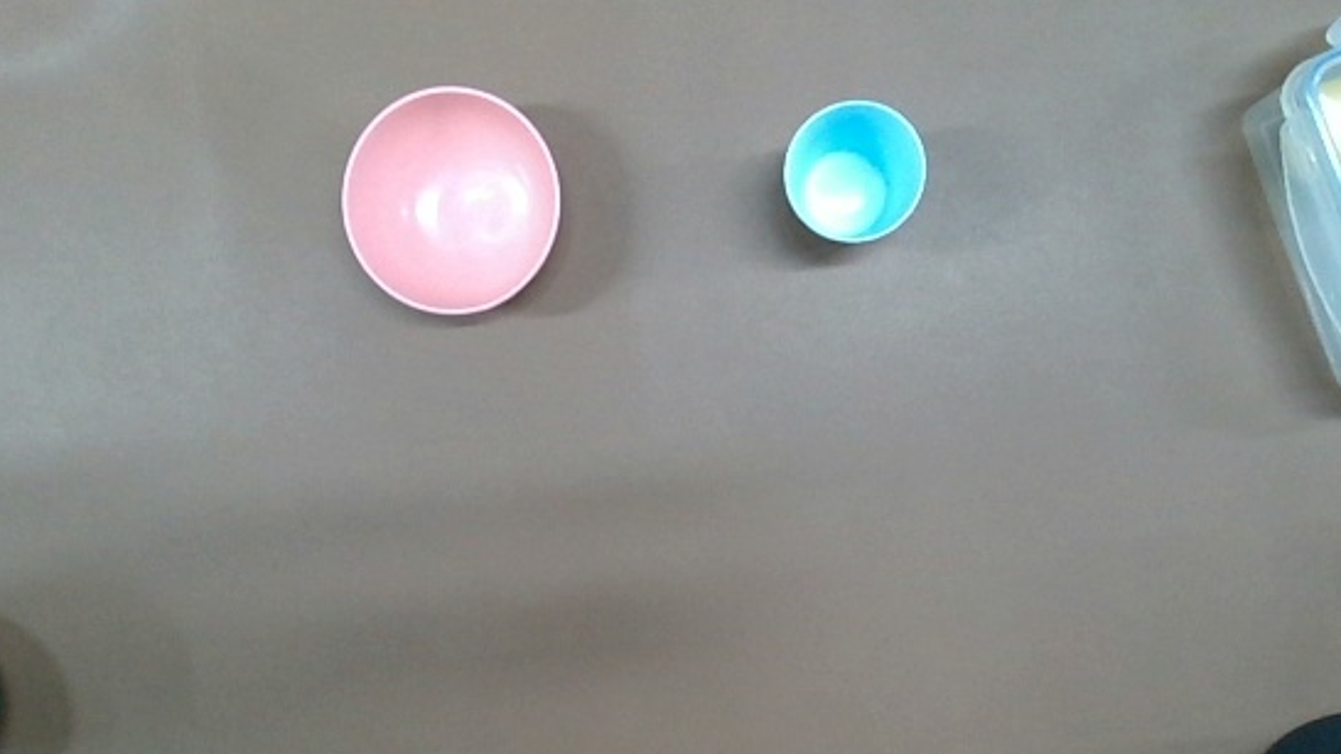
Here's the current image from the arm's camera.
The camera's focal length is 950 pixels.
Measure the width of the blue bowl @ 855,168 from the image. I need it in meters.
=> Roughly 0.082m.
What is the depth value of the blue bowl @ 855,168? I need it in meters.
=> Roughly 0.587m.
